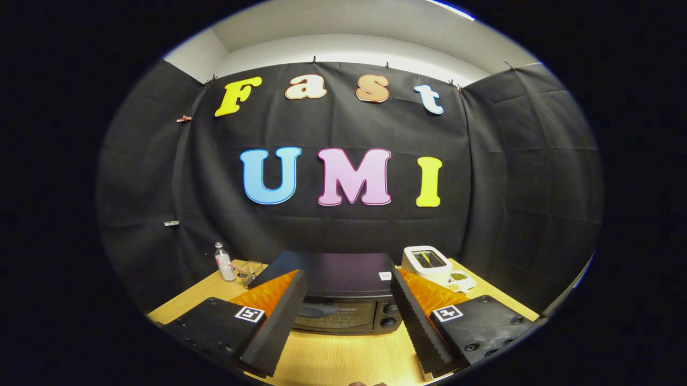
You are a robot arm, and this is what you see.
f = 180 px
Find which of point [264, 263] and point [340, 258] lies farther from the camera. point [264, 263]
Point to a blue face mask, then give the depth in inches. I can't see the blue face mask here.
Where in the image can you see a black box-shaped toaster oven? [343, 300]
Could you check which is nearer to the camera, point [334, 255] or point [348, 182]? point [334, 255]
